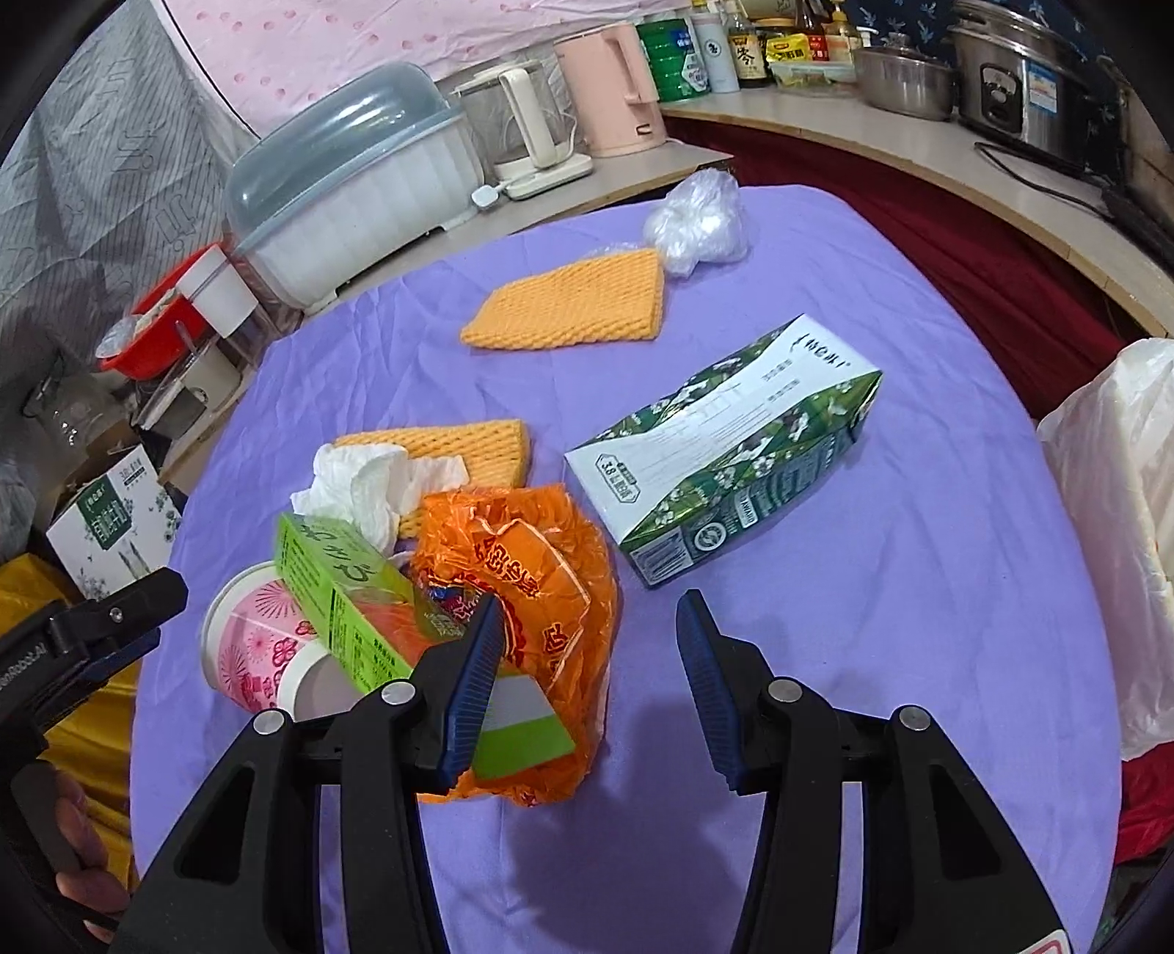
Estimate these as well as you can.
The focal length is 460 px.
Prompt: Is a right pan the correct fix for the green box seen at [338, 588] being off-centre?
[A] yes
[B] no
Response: B

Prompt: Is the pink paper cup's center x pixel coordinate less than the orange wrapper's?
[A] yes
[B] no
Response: A

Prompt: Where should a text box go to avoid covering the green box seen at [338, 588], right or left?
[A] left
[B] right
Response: B

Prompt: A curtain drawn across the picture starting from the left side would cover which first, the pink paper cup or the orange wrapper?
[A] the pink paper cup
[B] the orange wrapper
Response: A

